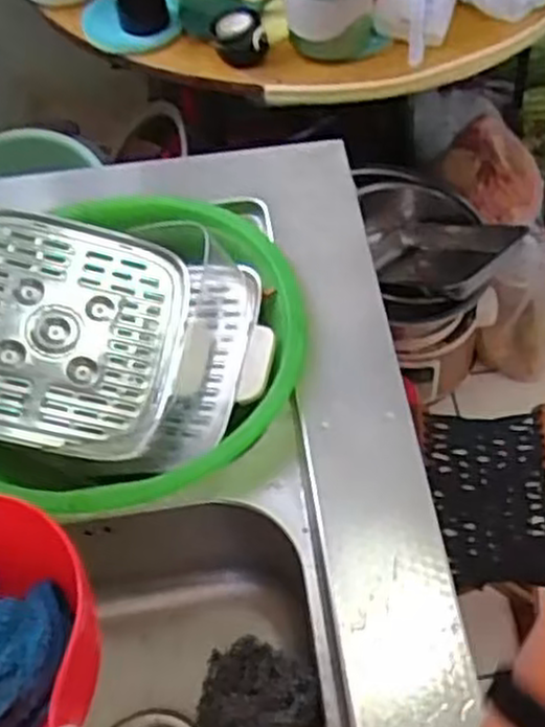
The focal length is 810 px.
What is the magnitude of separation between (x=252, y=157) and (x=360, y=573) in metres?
0.476

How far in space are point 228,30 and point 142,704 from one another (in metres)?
0.717

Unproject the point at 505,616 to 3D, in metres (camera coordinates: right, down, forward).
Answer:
(0.378, 0.412, 1.258)

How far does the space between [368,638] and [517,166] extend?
97.5cm

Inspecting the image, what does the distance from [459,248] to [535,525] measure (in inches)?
19.00

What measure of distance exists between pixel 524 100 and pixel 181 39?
90.8 centimetres

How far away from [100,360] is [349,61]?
456 millimetres

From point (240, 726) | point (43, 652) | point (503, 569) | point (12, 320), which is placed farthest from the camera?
point (503, 569)

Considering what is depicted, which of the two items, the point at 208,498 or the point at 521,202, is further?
the point at 521,202

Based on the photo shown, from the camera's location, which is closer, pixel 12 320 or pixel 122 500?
pixel 122 500

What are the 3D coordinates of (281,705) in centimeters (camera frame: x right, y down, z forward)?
(0.8, 29.2, 67.3)

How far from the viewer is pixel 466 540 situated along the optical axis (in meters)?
1.065

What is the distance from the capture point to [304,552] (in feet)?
2.189

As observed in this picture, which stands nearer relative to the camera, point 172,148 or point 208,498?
point 208,498

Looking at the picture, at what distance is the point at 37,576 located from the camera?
1.481ft

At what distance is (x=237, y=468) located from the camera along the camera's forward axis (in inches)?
27.81

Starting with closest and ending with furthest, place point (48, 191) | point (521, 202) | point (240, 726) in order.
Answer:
point (240, 726) < point (48, 191) < point (521, 202)

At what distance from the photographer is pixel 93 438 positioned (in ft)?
2.459

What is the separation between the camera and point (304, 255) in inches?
31.55

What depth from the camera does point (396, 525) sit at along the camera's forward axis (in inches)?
25.31

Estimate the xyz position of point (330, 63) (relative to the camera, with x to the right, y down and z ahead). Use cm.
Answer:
(6.9, -33.9, 95.2)

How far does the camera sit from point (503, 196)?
1.348m

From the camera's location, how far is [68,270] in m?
0.795
